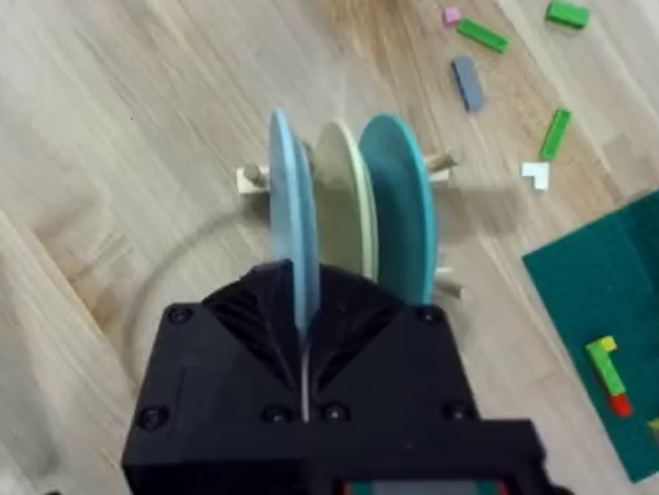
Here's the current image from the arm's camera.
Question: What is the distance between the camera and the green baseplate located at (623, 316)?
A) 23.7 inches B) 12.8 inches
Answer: B) 12.8 inches

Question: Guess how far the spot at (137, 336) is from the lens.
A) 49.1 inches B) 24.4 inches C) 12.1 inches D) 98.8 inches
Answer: C) 12.1 inches

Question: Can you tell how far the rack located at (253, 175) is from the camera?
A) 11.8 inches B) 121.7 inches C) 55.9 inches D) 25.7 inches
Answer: A) 11.8 inches

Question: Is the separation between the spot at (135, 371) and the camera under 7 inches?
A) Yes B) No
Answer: B) No

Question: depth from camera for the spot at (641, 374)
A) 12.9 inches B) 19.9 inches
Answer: A) 12.9 inches

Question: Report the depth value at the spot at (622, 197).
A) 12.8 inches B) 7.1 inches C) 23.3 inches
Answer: A) 12.8 inches

